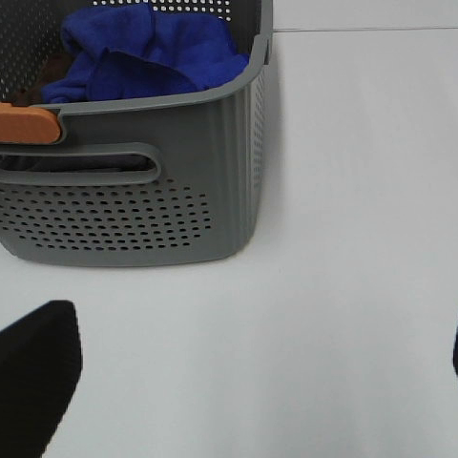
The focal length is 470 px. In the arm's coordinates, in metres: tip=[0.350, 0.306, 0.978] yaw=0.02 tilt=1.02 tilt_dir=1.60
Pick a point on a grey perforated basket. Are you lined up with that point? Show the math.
Grey perforated basket: at (155, 190)
Where the gripper would land if it went straight down: below the picture
Offset right in the picture ≈ -0.081 m
Offset up in the picture ≈ 0.170 m
Picture right, in the arm's axes = (cos(yaw), sin(yaw)) = (cos(0.02), sin(0.02)) = (1.000, 0.020)
Picture up, in the arm's axes = (-sin(yaw), cos(yaw)) = (-0.020, 1.000)
Move = offset right * picture right + offset up * picture up = -0.081 * (1.000, 0.020) + 0.170 * (-0.020, 1.000) = (-0.084, 0.168) m
Target = tip + move = (0.350, 0.306) + (-0.084, 0.168) = (0.266, 0.474) m
Length of the move = sqrt((-0.084)^2 + 0.168^2) = 0.188 m
Lined up (within 0.02 m)? 0.188 >= 0.02, so no
